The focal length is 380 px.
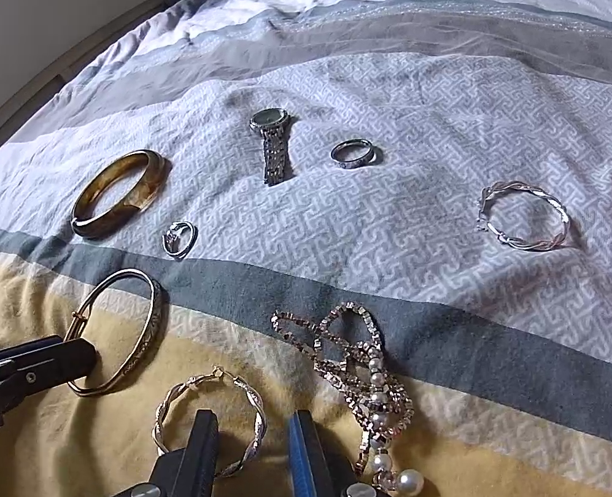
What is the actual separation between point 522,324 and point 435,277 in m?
0.03

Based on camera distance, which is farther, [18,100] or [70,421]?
[18,100]

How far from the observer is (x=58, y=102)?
2.069ft

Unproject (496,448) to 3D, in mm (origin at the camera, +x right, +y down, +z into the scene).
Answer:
(53, 49, 80)

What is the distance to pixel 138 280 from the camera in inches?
6.60

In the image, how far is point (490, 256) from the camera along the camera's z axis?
0.12 m

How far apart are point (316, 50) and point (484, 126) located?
182 millimetres

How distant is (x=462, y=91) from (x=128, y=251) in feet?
0.66

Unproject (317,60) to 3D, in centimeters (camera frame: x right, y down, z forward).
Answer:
(1.3, -14.1, 25.8)

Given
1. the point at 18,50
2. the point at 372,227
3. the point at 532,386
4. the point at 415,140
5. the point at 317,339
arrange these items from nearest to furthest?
the point at 532,386 → the point at 317,339 → the point at 372,227 → the point at 415,140 → the point at 18,50

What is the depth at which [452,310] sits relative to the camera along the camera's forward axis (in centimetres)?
11.0

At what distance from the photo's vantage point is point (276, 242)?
5.95 inches

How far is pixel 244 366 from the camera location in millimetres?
118

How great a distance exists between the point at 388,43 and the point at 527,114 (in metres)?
0.14

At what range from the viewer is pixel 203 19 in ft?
2.23

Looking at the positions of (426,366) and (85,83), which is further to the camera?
(85,83)

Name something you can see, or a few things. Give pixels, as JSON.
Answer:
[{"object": "twisted silver hoop earring", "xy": [174, 395]}]

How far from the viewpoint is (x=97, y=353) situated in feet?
0.48
